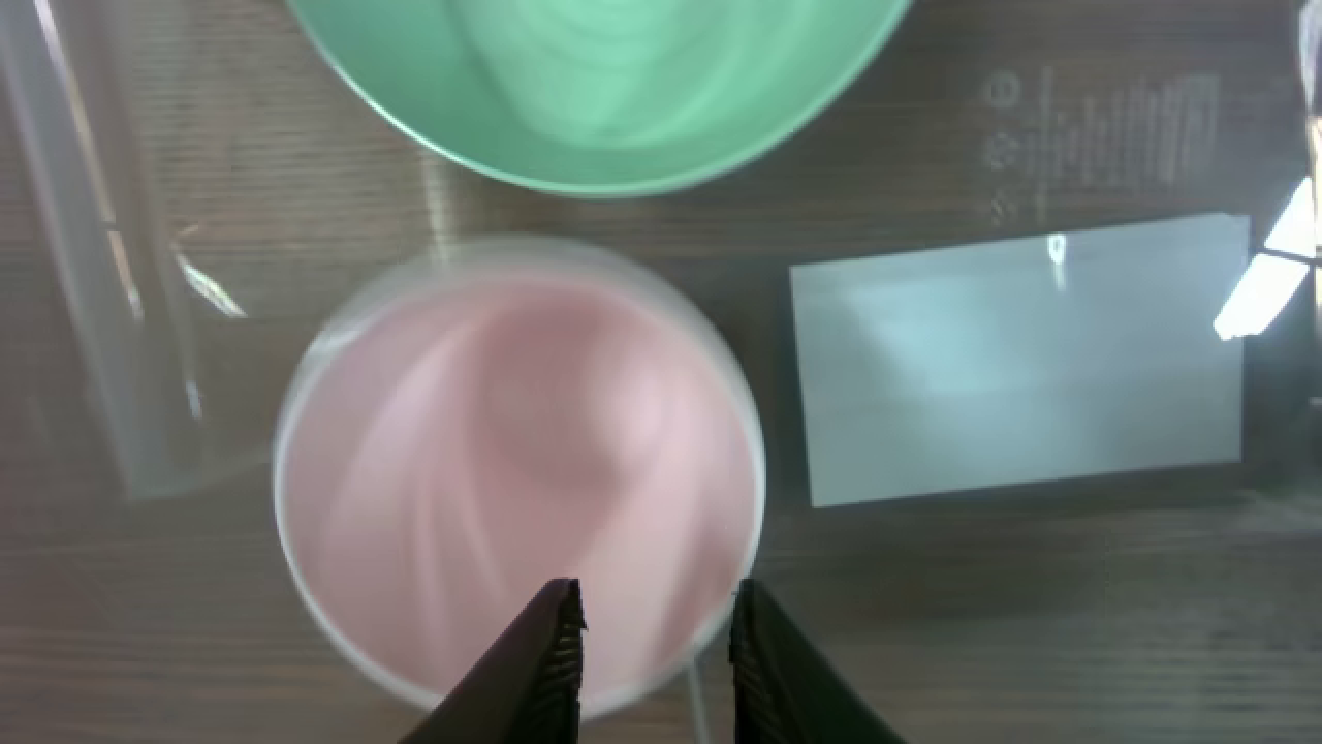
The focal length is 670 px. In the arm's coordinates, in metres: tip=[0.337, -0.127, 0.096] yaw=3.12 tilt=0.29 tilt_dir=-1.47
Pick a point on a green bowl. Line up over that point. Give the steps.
Green bowl: pixel (585, 96)
Spot straight below the gripper: (672, 427)
Error right in the image ≈ -0.021 m
Error up in the image ≈ 0.088 m
Image right, in the arm's axes = (cos(yaw), sin(yaw)) = (cos(3.12), sin(3.12)) = (-1.000, 0.022)
Image up, in the arm's axes = (-sin(yaw), cos(yaw)) = (-0.022, -1.000)
Move = error right × image right + error up × image up = -0.021 × (-1.000, 0.022) + 0.088 × (-0.022, -1.000) = (0.019, -0.088) m
Target = tip + move = (0.337, -0.127) + (0.019, -0.088) = (0.356, -0.215) m
Distance to move = √(0.019² + (-0.088)²) = 0.090 m
Lined up before the move (within 0.02 m)? 0.090 ≥ 0.02, so no
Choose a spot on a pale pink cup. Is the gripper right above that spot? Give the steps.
Pale pink cup: pixel (521, 435)
Spot straight below the gripper: (672, 427)
Error right in the image ≈ -0.039 m
Error up in the image ≈ 0.003 m
Image right, in the arm's axes = (cos(yaw), sin(yaw)) = (cos(3.12), sin(3.12)) = (-1.000, 0.022)
Image up, in the arm's axes = (-sin(yaw), cos(yaw)) = (-0.022, -1.000)
Move = error right × image right + error up × image up = -0.039 × (-1.000, 0.022) + 0.003 × (-0.022, -1.000) = (0.039, -0.004) m
Target = tip + move = (0.337, -0.127) + (0.039, -0.004) = (0.376, -0.131) m
Distance to move = √(0.039² + (-0.004)²) = 0.039 m
Lined up (within 0.02 m)? 0.039 ≥ 0.02, so no
